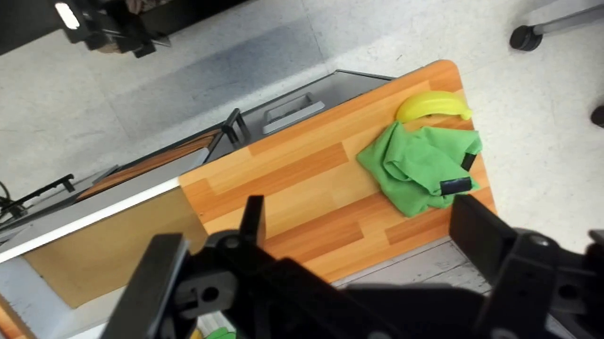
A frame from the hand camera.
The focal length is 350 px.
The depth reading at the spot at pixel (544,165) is 119.0 cm.
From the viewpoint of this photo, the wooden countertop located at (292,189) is 49.5 cm away.
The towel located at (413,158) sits 45.4 cm from the camera.
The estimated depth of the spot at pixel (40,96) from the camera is 100.3 cm.
